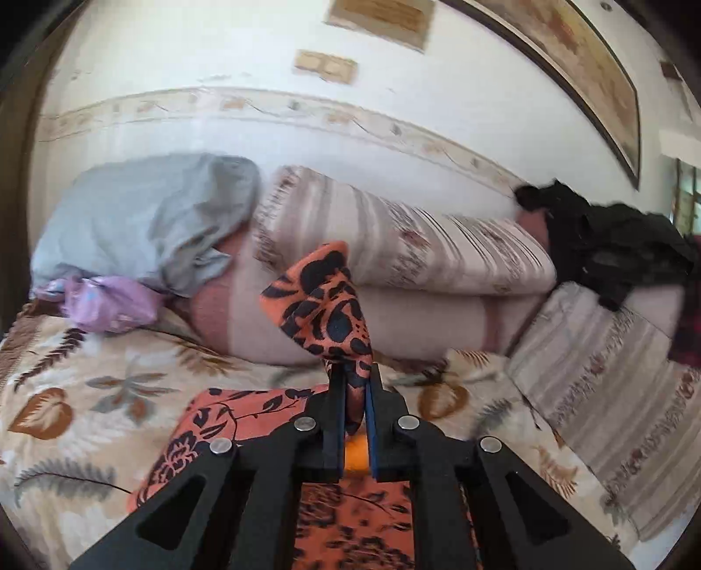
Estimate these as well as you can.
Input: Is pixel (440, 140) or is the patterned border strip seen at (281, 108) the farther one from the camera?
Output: My answer is pixel (440, 140).
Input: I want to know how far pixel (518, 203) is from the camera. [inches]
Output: It's 33.3 in away.
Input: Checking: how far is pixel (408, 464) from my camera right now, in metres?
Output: 0.065 m.
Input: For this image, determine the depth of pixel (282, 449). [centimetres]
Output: 6.5 cm.
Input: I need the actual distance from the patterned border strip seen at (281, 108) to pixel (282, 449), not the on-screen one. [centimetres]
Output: The distance is about 78.7 cm.
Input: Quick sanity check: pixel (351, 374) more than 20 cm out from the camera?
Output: no
